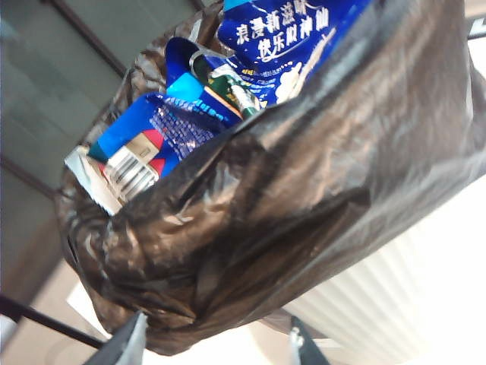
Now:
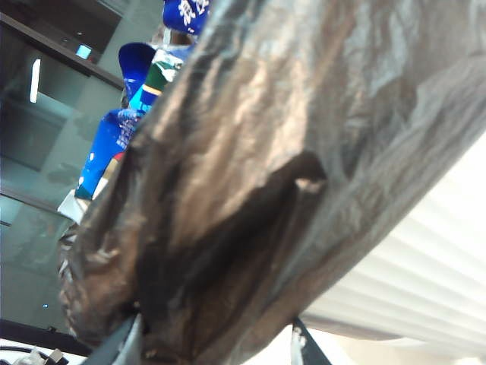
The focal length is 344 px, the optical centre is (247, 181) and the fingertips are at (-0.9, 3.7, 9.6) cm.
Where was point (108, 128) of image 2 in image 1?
[146, 107]
